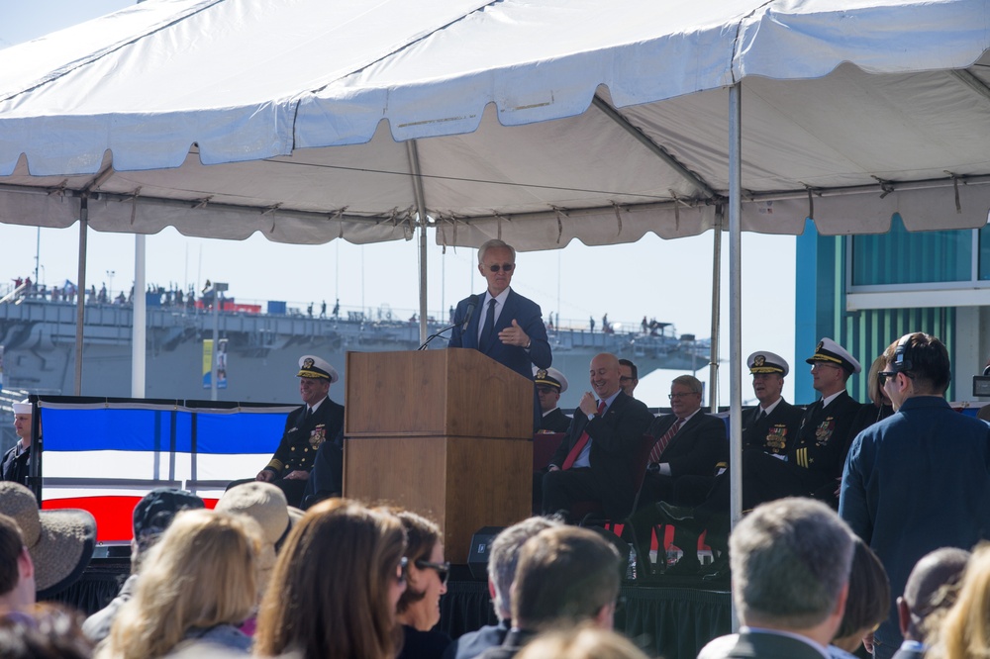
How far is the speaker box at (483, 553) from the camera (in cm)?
1160.9
